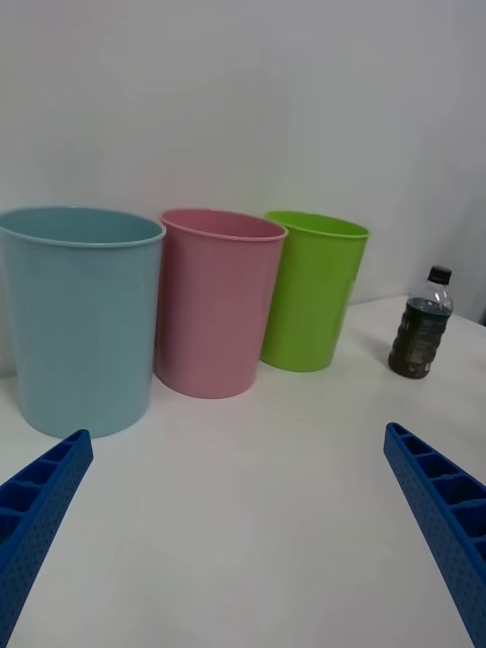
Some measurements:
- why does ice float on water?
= Ice is less dense than liquid water because water expands as it freezes.
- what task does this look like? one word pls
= Sorting
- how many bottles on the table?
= Just one
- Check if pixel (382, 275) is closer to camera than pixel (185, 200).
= No
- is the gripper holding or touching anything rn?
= No, the gripper is open and empty.
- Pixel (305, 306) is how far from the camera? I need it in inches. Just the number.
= 22.7
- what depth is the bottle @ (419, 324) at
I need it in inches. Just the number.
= 24.0
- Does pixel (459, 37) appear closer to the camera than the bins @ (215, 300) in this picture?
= No
